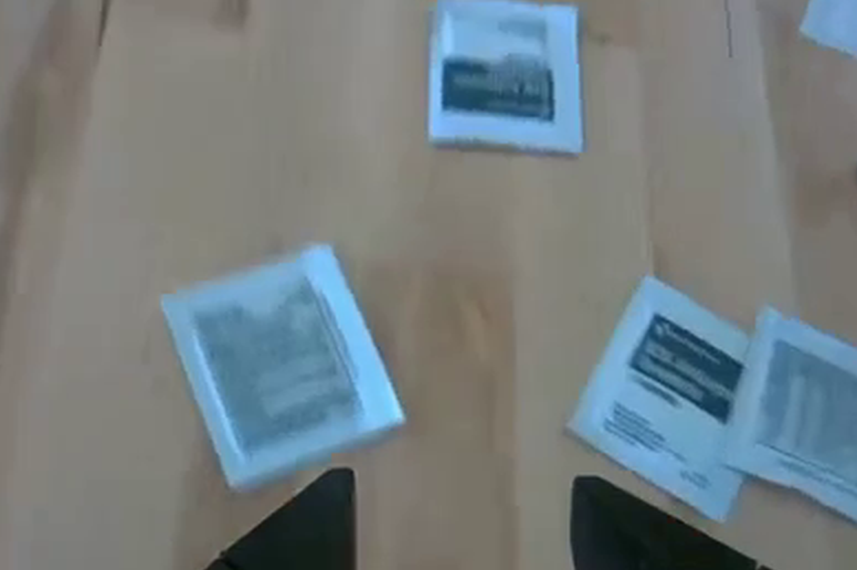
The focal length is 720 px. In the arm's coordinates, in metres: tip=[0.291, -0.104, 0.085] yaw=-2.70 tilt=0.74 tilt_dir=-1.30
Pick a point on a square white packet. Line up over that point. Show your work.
Square white packet: at (292, 385)
Where the gripper would land: (401, 567)
Error right in the image ≈ -0.030 m
Error up in the image ≈ 0.047 m
Image right, in the arm's axes = (cos(yaw), sin(yaw)) = (cos(-2.70), sin(-2.70)) = (-0.904, -0.427)
Image up, in the arm's axes = (-sin(yaw), cos(yaw)) = (0.427, -0.904)
Move = error right × image right + error up × image up = -0.030 × (-0.904, -0.427) + 0.047 × (0.427, -0.904) = (0.047, -0.030) m
New position = tip + move = (0.291, -0.104) + (0.047, -0.030) = (0.338, -0.134) m
Length of the move = √(0.047² + (-0.030)²) = 0.056 m
Lined up already (within 0.02 m)? 0.056 ≥ 0.02, so no
